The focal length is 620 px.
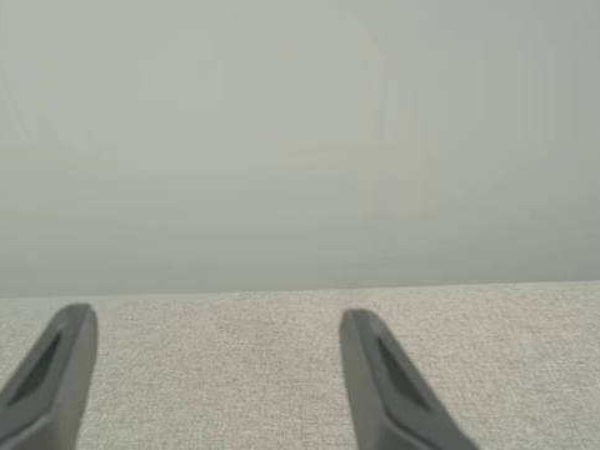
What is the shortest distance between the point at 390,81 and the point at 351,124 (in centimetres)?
5.1

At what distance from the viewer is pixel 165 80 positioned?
0.59 metres

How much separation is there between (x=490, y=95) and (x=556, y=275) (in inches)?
7.91

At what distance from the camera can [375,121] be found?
599 millimetres

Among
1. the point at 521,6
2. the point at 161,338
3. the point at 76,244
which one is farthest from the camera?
the point at 76,244

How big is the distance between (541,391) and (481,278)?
1.055 feet

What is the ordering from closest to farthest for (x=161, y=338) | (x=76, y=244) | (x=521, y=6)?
1. (x=161, y=338)
2. (x=521, y=6)
3. (x=76, y=244)

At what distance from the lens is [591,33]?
55.6cm

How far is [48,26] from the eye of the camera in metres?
0.58

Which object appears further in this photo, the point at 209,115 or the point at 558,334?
the point at 209,115

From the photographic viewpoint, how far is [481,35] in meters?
0.56

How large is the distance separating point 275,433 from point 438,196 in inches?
14.69

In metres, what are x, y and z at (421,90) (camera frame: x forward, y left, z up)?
(0.584, -0.107, 0.119)

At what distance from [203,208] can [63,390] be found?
22.59 inches

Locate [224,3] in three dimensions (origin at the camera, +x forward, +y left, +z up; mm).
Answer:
(560, 69, 199)

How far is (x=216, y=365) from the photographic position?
0.36 metres

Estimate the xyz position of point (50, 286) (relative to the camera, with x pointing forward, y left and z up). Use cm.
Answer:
(71.3, 30.5, -7.6)

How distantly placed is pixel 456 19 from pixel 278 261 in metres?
0.29

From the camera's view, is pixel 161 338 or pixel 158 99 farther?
pixel 158 99

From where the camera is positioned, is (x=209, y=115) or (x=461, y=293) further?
(x=209, y=115)

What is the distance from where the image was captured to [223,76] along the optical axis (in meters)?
0.59

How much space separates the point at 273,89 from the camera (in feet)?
1.94

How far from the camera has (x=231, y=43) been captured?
1.887 feet
